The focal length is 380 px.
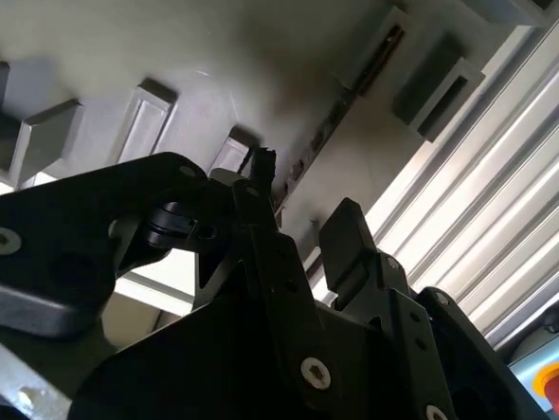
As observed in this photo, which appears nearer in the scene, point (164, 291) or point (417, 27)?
point (417, 27)

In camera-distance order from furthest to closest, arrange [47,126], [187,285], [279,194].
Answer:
[187,285]
[279,194]
[47,126]

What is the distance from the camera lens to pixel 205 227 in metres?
0.112

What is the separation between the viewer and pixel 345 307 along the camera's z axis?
0.118 meters

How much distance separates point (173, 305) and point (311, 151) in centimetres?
14.8

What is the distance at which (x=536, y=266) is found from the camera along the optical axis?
24.2cm

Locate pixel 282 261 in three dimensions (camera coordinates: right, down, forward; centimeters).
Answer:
(0.1, 1.2, 8.7)

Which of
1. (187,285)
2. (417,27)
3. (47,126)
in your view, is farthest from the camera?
(187,285)

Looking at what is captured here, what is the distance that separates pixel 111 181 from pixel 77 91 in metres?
0.119

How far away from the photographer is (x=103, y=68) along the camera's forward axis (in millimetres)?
175

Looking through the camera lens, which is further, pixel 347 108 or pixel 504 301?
pixel 504 301

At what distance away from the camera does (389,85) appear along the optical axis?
7.00 inches

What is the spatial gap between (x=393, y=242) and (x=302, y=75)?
4.66 inches

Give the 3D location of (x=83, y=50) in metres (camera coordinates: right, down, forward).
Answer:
(-0.089, -0.073, 0.171)

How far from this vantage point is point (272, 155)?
0.140 meters

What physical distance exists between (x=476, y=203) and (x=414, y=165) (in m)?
0.048

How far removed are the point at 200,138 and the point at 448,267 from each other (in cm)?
17.6

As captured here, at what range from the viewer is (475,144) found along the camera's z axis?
0.662 ft

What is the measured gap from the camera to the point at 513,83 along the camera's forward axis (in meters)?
0.185

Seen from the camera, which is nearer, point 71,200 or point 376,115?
point 71,200

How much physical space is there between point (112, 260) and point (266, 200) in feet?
0.172

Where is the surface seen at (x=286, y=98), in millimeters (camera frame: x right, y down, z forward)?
(4, -54, 181)

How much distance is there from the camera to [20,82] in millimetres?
178
